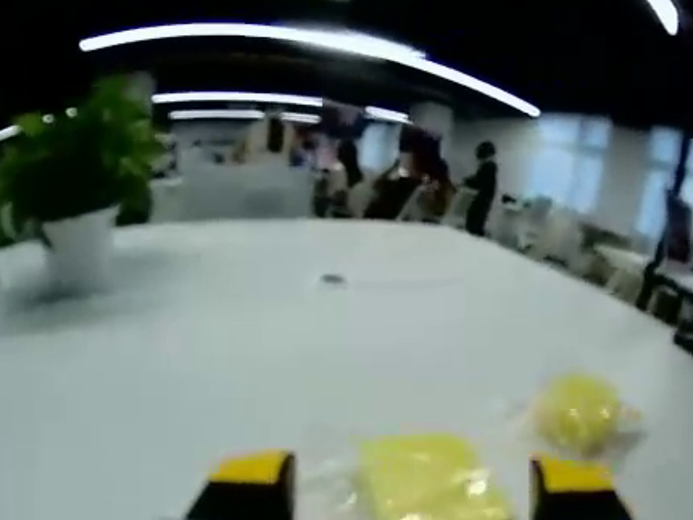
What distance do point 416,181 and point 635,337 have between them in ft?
5.910

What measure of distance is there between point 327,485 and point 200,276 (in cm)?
43.9

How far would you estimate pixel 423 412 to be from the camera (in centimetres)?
26.8

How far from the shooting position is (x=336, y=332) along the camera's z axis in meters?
0.402

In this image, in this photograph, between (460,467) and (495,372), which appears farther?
(495,372)

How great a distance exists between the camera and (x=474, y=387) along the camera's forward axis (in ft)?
1.007

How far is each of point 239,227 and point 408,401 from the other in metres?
0.758

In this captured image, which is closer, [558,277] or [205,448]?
[205,448]

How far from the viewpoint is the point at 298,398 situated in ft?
0.913

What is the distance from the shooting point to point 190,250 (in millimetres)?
679

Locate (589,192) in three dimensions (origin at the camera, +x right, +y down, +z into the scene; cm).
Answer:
(319.3, -103.3, 364.6)

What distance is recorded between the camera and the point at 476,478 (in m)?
0.154

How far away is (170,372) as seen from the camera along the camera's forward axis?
28.9 centimetres

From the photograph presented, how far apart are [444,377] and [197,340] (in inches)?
10.90

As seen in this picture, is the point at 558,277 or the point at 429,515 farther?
the point at 558,277

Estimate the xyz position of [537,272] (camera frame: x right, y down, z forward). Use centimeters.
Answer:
(50.7, 2.6, 80.1)

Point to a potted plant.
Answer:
[78,187]

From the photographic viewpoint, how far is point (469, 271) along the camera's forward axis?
0.724m
